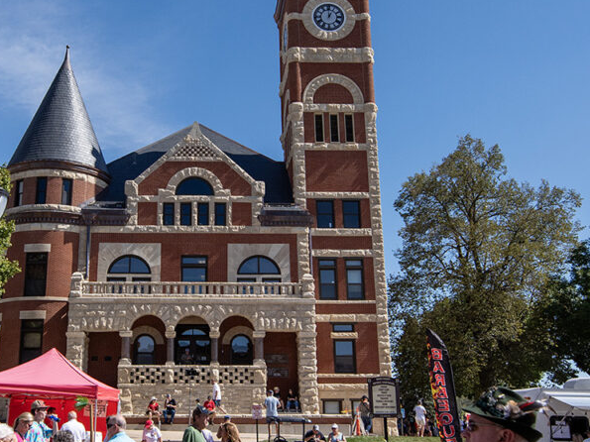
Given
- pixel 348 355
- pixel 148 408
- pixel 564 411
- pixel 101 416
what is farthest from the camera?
pixel 348 355

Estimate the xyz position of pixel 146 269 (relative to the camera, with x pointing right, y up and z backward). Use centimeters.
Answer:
(-713, -230, -3514)

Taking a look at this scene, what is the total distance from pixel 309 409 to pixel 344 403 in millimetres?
2236

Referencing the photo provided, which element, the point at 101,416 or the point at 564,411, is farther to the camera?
the point at 101,416

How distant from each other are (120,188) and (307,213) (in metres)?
9.88

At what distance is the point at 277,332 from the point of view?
3482 centimetres

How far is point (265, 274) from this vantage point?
3582 centimetres

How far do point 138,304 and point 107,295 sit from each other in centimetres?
148

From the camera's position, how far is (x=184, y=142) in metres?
36.9

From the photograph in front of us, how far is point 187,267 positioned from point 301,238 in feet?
18.4

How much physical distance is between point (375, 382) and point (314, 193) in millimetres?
15298

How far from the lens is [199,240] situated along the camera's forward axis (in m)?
35.8

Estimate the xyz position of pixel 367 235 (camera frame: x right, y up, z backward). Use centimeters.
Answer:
(332, -70, -3737)

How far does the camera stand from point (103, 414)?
2404 centimetres

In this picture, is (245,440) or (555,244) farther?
(555,244)

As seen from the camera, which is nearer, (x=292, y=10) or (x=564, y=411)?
(x=564, y=411)

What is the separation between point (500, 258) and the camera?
39.6 m

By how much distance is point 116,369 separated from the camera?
3352 cm

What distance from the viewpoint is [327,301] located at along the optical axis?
119 ft

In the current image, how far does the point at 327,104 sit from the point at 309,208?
559cm

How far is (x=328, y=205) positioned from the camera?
37.9 meters

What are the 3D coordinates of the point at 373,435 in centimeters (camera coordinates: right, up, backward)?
(295, -851, -3072)

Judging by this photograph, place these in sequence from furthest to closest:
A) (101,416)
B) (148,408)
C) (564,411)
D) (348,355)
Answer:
(348,355) > (148,408) > (101,416) > (564,411)
